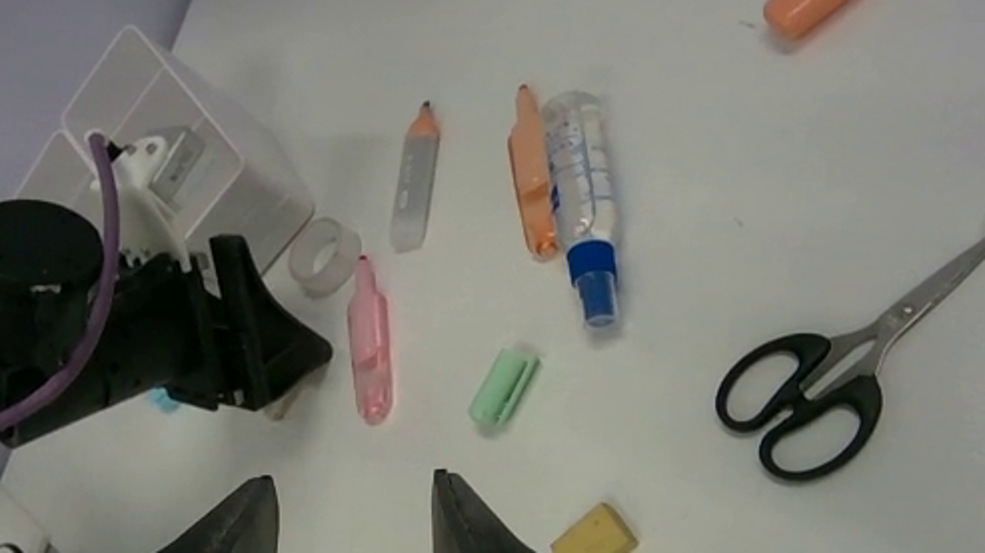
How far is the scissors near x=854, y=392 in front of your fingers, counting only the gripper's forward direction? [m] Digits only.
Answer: 0.108
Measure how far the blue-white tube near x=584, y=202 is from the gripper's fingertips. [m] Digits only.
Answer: 0.278
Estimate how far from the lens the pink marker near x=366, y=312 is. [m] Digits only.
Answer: 0.491
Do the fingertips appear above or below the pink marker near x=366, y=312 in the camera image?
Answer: below
